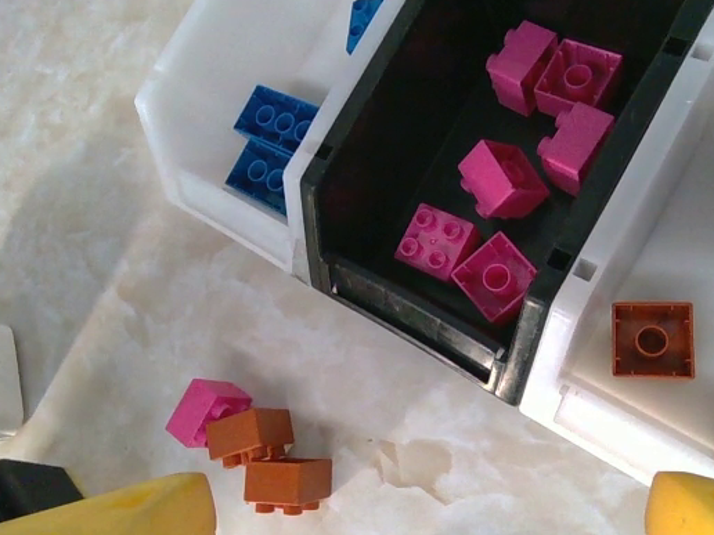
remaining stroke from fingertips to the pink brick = 0.161 metres.
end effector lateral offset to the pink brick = 0.115 metres to the left.
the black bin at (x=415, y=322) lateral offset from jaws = 0.005 metres to the left.
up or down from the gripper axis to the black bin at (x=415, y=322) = Down.
